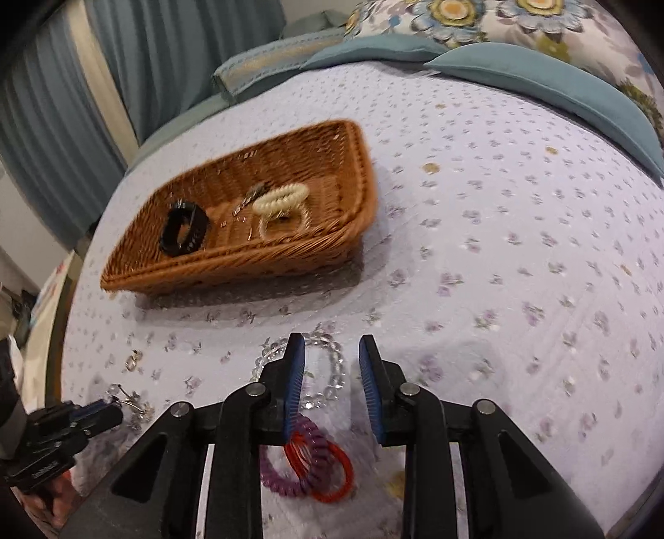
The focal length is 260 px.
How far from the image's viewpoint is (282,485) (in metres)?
0.102

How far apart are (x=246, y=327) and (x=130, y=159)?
225.8 cm

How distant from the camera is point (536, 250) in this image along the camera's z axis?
6.03 inches

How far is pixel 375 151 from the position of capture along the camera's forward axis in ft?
0.958

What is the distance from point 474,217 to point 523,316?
99 mm

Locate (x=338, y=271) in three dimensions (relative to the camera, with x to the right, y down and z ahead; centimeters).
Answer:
(0.6, -0.3, 19.6)

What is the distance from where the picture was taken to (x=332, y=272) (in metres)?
0.197

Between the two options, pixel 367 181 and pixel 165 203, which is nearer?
pixel 367 181

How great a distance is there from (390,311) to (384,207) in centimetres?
10.7

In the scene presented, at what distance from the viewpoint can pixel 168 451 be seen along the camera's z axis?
45mm

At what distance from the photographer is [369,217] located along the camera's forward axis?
0.137 m

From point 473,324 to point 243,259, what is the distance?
0.145m

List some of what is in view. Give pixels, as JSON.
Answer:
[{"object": "red band", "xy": [328, 469]}, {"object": "purple coil hair tie", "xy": [286, 469]}]

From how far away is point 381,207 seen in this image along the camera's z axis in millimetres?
226

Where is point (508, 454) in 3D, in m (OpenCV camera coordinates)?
(0.048, 0.049, 0.043)

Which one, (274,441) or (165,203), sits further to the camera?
(165,203)

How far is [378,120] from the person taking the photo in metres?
0.397

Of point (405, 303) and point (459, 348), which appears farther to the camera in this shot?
point (405, 303)
